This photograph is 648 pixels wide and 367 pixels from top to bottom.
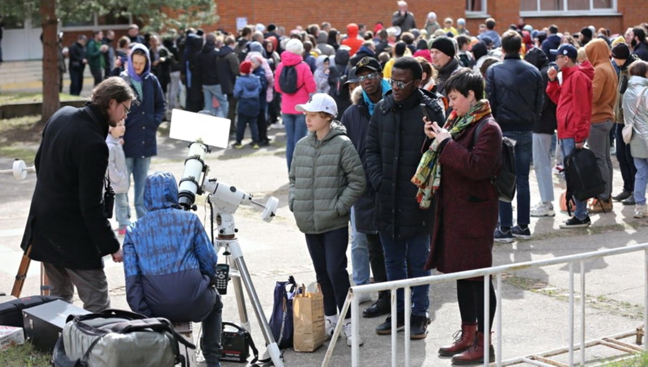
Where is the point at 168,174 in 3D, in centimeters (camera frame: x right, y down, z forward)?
(-92, -5, 553)

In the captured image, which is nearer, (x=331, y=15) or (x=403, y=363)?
(x=403, y=363)

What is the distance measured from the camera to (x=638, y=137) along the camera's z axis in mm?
10672

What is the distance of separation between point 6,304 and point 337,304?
2.35 meters

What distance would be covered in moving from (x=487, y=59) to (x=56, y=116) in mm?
5857

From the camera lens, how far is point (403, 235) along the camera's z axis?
664 cm

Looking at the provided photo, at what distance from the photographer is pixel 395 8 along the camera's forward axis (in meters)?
29.3

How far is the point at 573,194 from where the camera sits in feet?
33.6

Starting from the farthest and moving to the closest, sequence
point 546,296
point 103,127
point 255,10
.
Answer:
point 255,10 → point 546,296 → point 103,127

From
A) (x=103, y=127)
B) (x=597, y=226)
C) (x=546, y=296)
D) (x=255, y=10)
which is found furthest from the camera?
(x=255, y=10)

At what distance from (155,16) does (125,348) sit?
54.2 ft

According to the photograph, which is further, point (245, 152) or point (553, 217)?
point (245, 152)

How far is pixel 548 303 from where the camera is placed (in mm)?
7617

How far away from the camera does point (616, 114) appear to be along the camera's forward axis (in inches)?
465

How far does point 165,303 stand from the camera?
5.40 metres

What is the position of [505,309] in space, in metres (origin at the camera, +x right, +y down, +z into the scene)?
(1.45, 1.01, 7.48)

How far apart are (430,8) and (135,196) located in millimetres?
20367

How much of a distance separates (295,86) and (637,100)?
4897mm

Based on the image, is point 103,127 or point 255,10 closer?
point 103,127

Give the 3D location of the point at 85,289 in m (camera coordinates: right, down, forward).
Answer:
(-1.57, 0.70, 6.15)

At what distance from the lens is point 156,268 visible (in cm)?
541

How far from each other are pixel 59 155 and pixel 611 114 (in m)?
7.21

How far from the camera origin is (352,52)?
18.1 m
